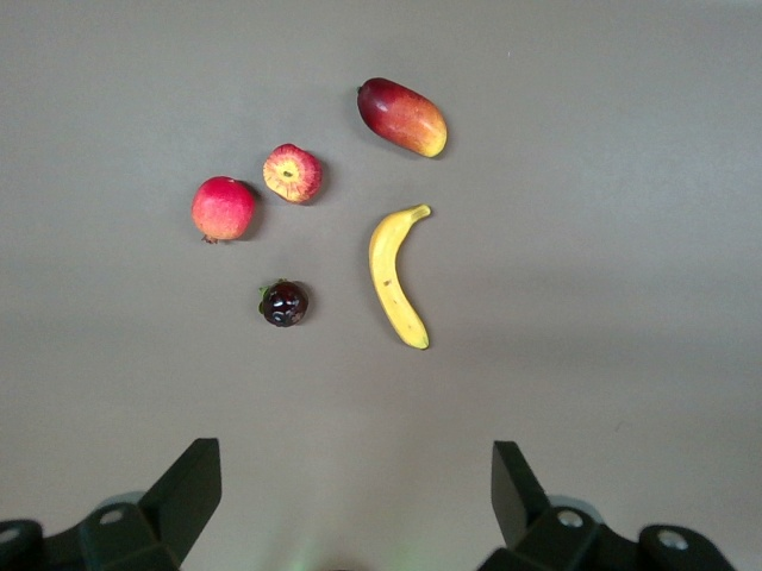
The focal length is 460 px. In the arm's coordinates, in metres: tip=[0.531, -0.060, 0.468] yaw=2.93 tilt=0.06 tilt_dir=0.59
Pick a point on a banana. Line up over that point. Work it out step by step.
Banana: at (393, 228)
Going straight down, the gripper lands at: (391, 294)
Error right in the picture ≈ 0.004 m
Error up in the picture ≈ 0.083 m
Picture right, in the arm's axes = (cos(yaw), sin(yaw)) = (cos(2.93), sin(2.93)) = (-0.978, 0.210)
Picture up, in the arm's axes = (-sin(yaw), cos(yaw)) = (-0.210, -0.978)
Move = error right × picture right + error up × picture up = 0.004 × (-0.978, 0.210) + 0.083 × (-0.210, -0.978) = (-0.021, -0.080) m
New position = tip + move = (0.531, -0.060) + (-0.021, -0.080) = (0.510, -0.140) m
Length of the move = √((-0.021)² + (-0.080)²) = 0.083 m
Lined up before the move (within 0.02 m)? 0.083 ≥ 0.02, so no
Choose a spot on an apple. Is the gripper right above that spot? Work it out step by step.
Apple: at (292, 173)
Going straight down, the gripper lands at: (391, 294)
Error right in the picture ≈ -0.114 m
Error up in the picture ≈ 0.151 m
Picture right, in the arm's axes = (cos(yaw), sin(yaw)) = (cos(2.93), sin(2.93)) = (-0.978, 0.210)
Picture up, in the arm's axes = (-sin(yaw), cos(yaw)) = (-0.210, -0.978)
Move = error right × picture right + error up × picture up = -0.114 × (-0.978, 0.210) + 0.151 × (-0.210, -0.978) = (0.080, -0.172) m
New position = tip + move = (0.531, -0.060) + (0.080, -0.172) = (0.611, -0.232) m
Length of the move = √(0.080² + (-0.172)²) = 0.190 m
Lined up (within 0.02 m)? 0.190 ≥ 0.02, so no
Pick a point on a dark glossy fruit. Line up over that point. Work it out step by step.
Dark glossy fruit: at (283, 303)
Going straight down, the gripper lands at: (391, 294)
Error right in the picture ≈ -0.139 m
Error up in the picture ≈ -0.010 m
Picture right, in the arm's axes = (cos(yaw), sin(yaw)) = (cos(2.93), sin(2.93)) = (-0.978, 0.210)
Picture up, in the arm's axes = (-sin(yaw), cos(yaw)) = (-0.210, -0.978)
Move = error right × picture right + error up × picture up = -0.139 × (-0.978, 0.210) + (-0.010) × (-0.210, -0.978) = (0.138, -0.019) m
New position = tip + move = (0.531, -0.060) + (0.138, -0.019) = (0.669, -0.079) m
Length of the move = √(0.138² + (-0.019)²) = 0.139 m
Lined up before the move (within 0.02 m)? 0.139 ≥ 0.02, so no
